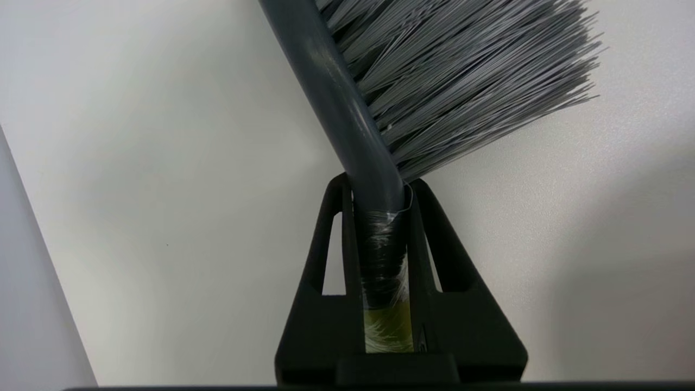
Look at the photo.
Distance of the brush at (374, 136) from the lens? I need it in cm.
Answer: 10.5 cm
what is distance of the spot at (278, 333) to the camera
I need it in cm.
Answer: 16.6 cm
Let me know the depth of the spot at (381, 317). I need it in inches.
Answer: 4.5 in
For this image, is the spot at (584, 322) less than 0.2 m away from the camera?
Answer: yes
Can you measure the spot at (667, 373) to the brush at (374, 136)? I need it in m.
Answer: 0.132 m
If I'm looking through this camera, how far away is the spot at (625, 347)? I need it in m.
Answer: 0.125 m
